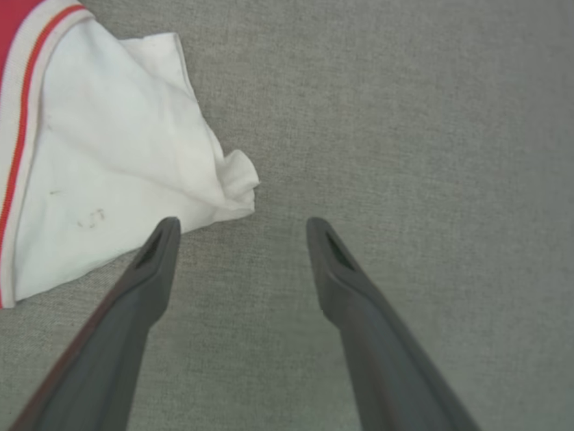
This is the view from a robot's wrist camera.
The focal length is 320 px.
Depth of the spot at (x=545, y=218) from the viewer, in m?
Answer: The camera is 0.215m from the spot at (x=545, y=218).
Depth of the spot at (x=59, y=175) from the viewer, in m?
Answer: The camera is 0.129m from the spot at (x=59, y=175).
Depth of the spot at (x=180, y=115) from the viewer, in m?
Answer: The camera is 0.128m from the spot at (x=180, y=115).
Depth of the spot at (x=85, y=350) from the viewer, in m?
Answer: The camera is 0.059m from the spot at (x=85, y=350).
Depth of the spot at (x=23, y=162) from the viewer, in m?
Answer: The camera is 0.123m from the spot at (x=23, y=162).
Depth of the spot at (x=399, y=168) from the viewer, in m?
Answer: The camera is 0.187m from the spot at (x=399, y=168).
